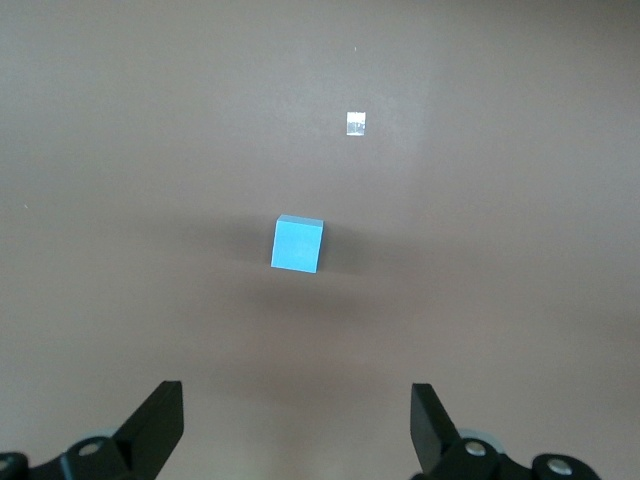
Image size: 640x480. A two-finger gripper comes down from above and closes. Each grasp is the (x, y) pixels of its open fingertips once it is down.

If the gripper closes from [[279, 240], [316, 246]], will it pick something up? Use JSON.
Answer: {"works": false, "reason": "too_narrow"}

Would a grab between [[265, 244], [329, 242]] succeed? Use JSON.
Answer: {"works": true}

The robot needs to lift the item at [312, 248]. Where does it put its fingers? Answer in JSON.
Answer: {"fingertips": [[269, 237], [327, 245]]}

